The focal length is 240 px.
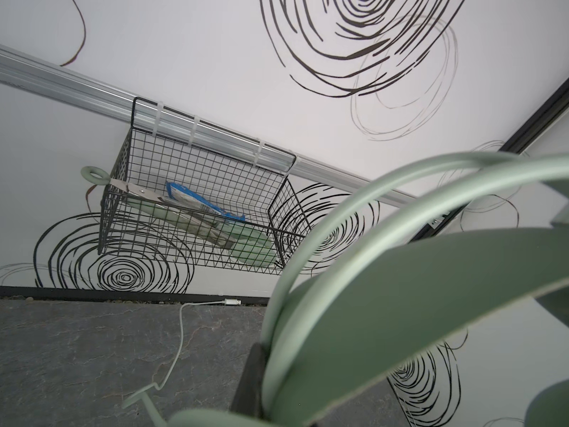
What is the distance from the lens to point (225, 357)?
0.538 metres

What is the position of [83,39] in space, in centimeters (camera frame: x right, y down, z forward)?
(-25.6, -20.6, 28.9)

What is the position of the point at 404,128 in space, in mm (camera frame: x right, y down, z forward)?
(243, -162, 505)

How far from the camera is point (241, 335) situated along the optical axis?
59.4 centimetres

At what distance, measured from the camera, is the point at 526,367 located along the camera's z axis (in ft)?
1.747

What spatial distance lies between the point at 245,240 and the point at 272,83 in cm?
23.7

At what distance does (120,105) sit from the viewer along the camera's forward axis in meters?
0.312

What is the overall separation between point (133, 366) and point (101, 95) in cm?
45.2

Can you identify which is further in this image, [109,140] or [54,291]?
[54,291]

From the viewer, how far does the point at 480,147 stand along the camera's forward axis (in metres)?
0.604

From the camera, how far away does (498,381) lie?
1.850ft

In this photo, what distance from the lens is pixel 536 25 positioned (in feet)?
1.472

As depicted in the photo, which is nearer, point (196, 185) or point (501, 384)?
point (196, 185)

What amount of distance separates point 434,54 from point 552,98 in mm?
358

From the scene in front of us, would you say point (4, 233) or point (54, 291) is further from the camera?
point (54, 291)

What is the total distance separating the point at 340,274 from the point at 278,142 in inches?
16.12

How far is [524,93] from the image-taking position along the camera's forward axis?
21.19 inches

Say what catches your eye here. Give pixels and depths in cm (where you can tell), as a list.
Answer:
- wire basket (138,155)
- plug (232,301): 66.4 cm
